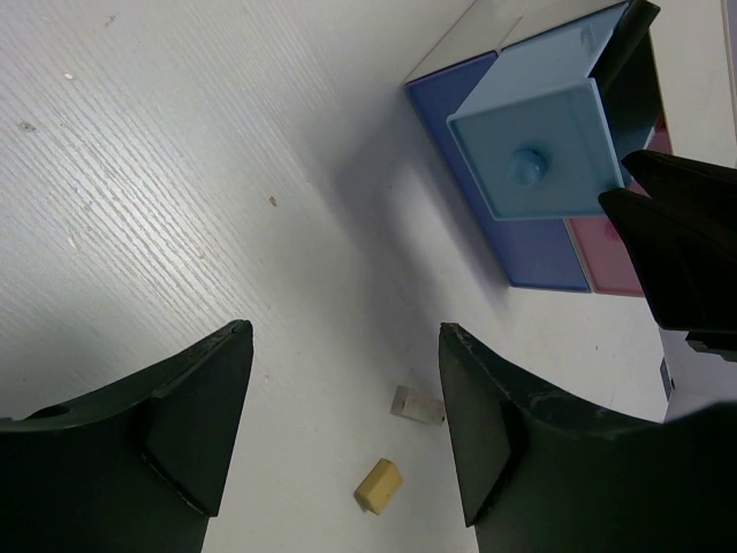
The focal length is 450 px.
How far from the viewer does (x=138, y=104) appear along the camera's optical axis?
216mm

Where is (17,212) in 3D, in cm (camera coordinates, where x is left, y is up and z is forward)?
(14.3, 2.9, 18.7)

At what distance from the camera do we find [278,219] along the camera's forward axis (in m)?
0.271

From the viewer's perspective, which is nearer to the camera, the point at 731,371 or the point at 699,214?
the point at 699,214

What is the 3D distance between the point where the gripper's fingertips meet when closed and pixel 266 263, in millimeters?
131

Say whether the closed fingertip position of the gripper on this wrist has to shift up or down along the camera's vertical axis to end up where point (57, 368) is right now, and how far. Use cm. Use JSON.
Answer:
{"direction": "down", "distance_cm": 2.2}

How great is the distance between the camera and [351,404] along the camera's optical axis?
0.317 meters

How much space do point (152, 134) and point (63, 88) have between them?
1.55 inches

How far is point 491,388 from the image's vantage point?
0.089m

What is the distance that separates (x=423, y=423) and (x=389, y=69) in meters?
0.276

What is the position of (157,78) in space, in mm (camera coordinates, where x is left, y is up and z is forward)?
(100, 100, 221)

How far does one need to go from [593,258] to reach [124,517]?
1.224 ft

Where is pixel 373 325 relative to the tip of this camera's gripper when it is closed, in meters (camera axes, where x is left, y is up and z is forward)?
(-0.015, -0.016, 0.179)

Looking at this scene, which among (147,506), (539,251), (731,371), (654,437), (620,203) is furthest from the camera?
(731,371)

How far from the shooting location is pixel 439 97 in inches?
12.77

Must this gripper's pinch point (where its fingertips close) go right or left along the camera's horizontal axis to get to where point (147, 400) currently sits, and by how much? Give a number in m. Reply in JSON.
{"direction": "left", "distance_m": 0.033}

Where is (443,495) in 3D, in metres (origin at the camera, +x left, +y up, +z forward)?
(-0.074, -0.189, 0.394)

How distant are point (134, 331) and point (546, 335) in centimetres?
43.7

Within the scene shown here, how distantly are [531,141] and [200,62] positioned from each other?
0.176 metres

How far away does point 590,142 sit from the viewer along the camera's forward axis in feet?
0.680

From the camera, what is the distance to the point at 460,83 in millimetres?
306

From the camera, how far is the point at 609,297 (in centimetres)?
64.2

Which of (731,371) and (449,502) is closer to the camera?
(449,502)

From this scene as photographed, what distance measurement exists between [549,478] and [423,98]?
0.319 meters

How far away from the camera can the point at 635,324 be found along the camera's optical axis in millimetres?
727

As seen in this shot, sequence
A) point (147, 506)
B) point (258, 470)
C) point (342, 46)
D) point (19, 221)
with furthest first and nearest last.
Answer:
point (342, 46), point (258, 470), point (19, 221), point (147, 506)

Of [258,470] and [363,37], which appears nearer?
[258,470]
